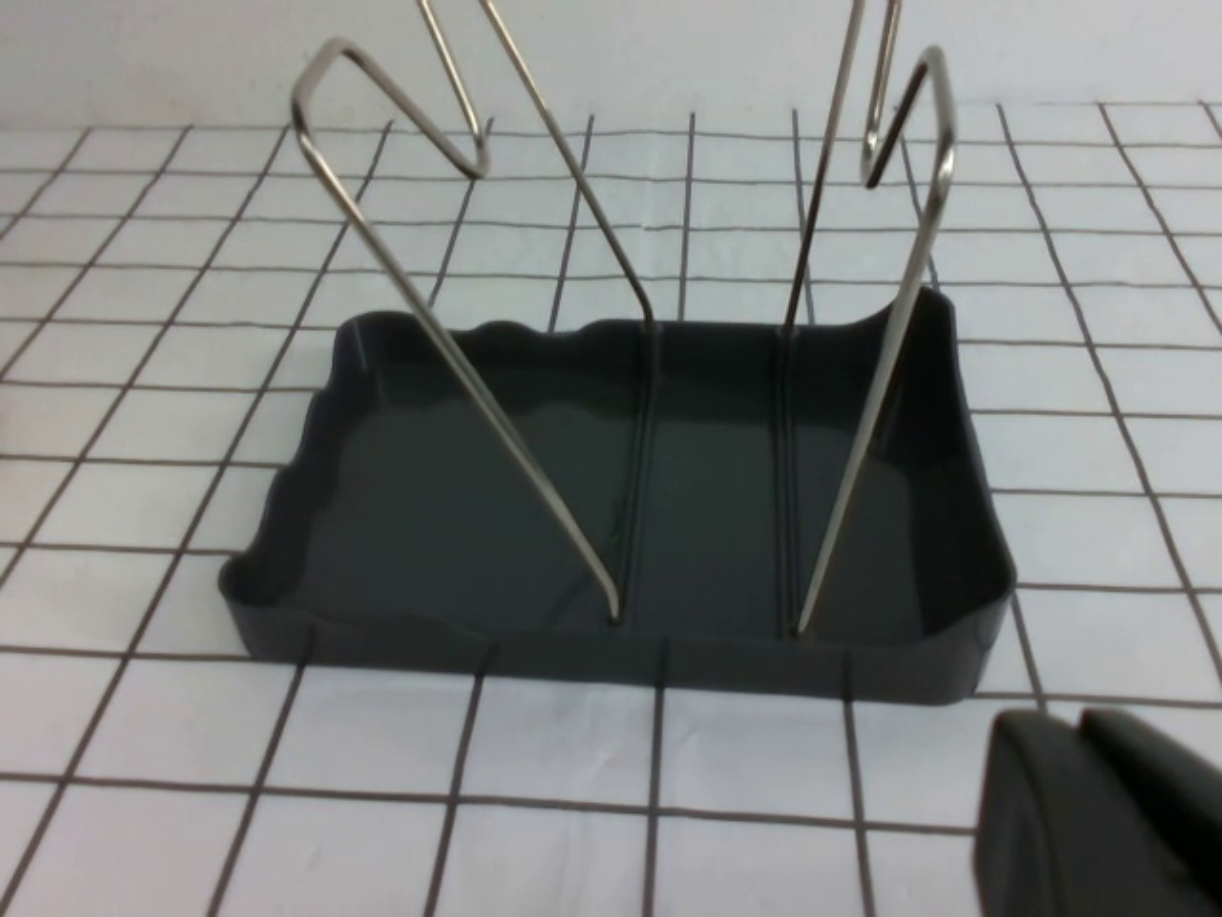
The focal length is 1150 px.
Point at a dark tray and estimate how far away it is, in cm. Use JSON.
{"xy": [694, 440], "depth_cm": 39.6}
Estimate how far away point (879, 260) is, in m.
0.481
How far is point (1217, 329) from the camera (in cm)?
44.6
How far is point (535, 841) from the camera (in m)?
0.284
